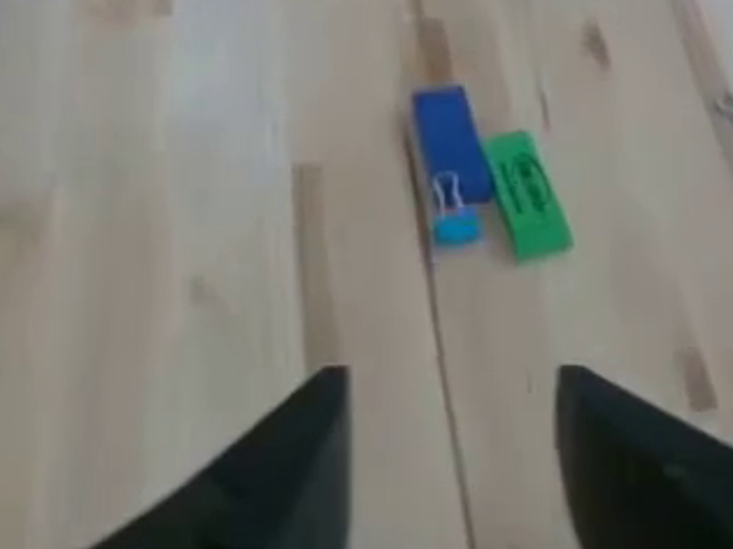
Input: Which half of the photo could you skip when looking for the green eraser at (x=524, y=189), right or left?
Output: Left.
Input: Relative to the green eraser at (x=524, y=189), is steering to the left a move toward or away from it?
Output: Away from.
